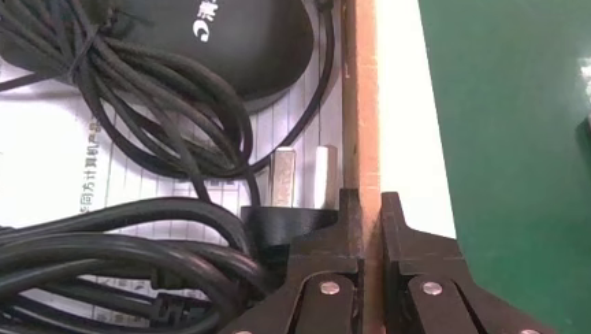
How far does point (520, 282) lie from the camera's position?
0.905 m

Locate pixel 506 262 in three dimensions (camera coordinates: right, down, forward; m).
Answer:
(0.335, 0.151, 0.916)

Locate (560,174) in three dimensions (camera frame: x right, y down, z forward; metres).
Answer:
(0.447, 0.013, 0.978)

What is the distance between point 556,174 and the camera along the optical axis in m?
0.977

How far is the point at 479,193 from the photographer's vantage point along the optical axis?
37.63 inches

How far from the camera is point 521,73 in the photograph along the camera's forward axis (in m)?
1.045

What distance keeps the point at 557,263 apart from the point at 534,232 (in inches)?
2.42

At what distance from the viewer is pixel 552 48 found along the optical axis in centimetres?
106.9

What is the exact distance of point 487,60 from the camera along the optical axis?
1049 mm

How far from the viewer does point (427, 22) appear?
1.069 metres

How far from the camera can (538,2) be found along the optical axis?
3.617 feet

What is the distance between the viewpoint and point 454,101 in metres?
1.015

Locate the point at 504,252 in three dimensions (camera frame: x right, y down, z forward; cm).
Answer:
(33.2, 13.6, 92.2)
